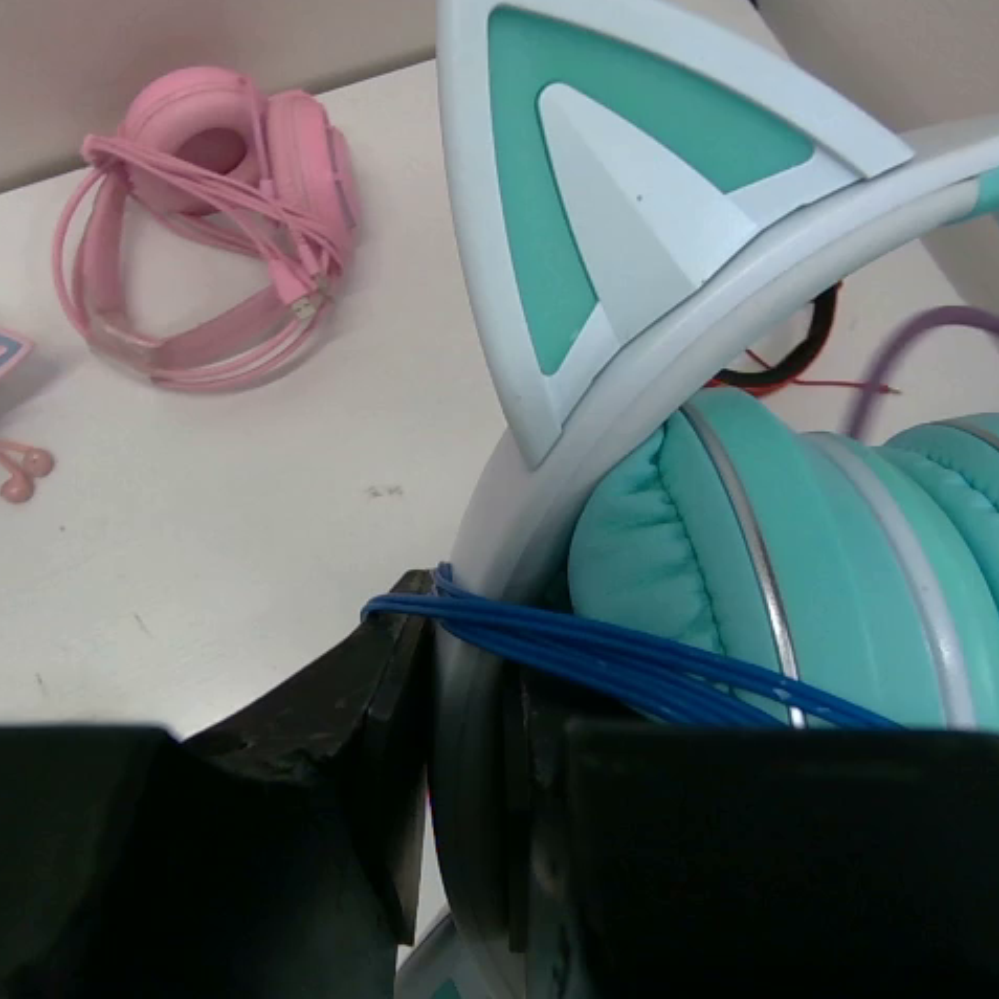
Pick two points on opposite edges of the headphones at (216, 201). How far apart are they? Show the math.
Actual size ≈ 19.8 cm
Edges: (155, 384), (255, 86)
Apparent size = sqrt((255 - 155)^2 + (384 - 86)^2) = 314 px
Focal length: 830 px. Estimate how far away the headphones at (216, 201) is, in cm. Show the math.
Distance = focal length * actual size / apparent size = 830 * 19.8 / 314 = 52.3 cm
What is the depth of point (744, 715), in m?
0.083
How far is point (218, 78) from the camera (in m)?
0.510
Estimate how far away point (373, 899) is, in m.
0.078
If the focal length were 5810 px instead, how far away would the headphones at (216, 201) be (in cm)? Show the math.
Distance = focal length * actual size / apparent size = 5810 * 19.8 / 314 = 366.4 cm
